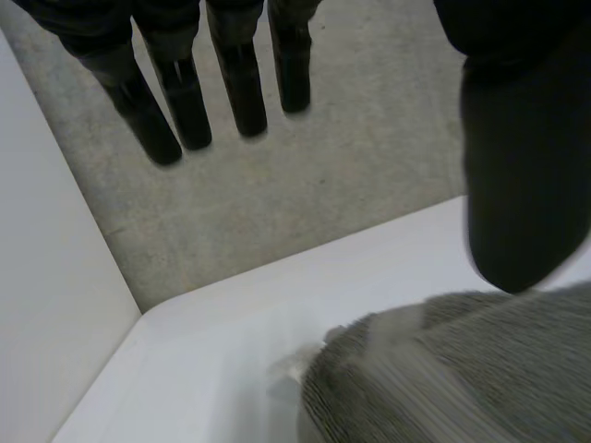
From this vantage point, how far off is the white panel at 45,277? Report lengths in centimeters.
I'd estimate 41.4 cm.
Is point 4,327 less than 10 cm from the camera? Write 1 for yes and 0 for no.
0
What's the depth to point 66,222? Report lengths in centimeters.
The depth is 49.0 cm.
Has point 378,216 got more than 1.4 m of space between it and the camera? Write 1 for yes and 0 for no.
0
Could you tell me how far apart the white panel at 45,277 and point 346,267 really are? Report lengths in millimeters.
I get 363 mm.
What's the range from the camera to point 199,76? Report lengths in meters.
It's roughly 0.535 m from the lens.
